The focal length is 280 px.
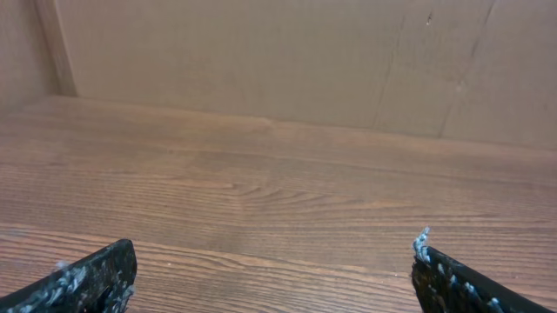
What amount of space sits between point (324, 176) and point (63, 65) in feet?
2.009

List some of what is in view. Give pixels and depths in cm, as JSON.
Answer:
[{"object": "brown cardboard wall", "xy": [304, 52], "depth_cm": 55.6}]

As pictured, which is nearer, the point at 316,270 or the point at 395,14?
the point at 316,270

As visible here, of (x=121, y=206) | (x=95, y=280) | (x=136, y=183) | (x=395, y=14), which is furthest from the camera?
(x=395, y=14)

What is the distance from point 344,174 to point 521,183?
12.05 inches

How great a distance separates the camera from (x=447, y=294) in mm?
77

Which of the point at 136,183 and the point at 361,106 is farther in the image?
the point at 361,106

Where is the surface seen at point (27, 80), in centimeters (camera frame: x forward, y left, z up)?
(58.4, 52.6, 16.0)

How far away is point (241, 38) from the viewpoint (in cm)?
55.3

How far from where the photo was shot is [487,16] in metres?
0.500

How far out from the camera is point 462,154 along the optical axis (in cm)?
54.6

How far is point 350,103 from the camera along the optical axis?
0.597m

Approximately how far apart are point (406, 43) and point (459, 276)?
55.7 centimetres

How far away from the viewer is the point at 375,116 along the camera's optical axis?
0.607m

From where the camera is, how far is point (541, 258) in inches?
12.96

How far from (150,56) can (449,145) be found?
64.4 centimetres

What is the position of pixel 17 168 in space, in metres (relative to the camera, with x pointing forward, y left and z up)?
(0.397, 0.371, -0.016)

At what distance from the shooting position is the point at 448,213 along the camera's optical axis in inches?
15.23
